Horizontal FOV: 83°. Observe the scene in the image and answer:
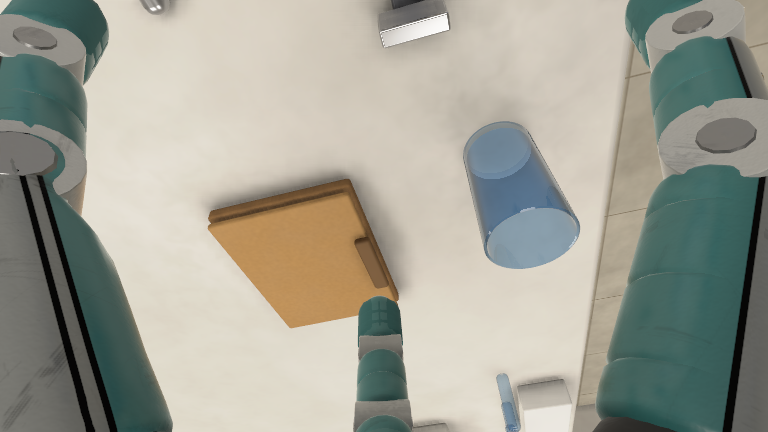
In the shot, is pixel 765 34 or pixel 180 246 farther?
pixel 765 34

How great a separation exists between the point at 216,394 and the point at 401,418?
0.793 metres

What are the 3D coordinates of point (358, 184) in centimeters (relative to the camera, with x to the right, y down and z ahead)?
(-2.7, -3.3, 45.8)

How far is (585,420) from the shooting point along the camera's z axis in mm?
2999

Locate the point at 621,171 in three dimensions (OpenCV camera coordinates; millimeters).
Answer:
(823, -154, 1512)

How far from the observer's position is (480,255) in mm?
554

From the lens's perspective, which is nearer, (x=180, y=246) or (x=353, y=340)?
(x=180, y=246)

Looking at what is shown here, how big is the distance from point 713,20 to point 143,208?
1.643 ft

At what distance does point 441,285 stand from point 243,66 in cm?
37.6

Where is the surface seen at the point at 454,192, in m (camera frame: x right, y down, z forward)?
(0.076, -0.025, 0.474)

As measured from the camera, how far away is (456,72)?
37.3cm

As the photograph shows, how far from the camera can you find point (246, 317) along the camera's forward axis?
0.629 meters

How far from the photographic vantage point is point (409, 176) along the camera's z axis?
0.454m

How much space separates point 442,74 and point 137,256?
0.412 m

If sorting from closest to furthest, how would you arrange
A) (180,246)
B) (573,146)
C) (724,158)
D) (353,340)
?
1. (724,158)
2. (573,146)
3. (180,246)
4. (353,340)

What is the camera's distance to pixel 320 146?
42.1 cm

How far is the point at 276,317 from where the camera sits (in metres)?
0.633

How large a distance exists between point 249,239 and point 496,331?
42.4cm

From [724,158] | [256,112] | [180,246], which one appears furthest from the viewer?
[180,246]

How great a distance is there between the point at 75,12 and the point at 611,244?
198.3 centimetres

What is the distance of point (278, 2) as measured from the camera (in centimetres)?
32.6

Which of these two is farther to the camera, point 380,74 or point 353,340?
point 353,340

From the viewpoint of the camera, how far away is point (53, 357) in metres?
0.050
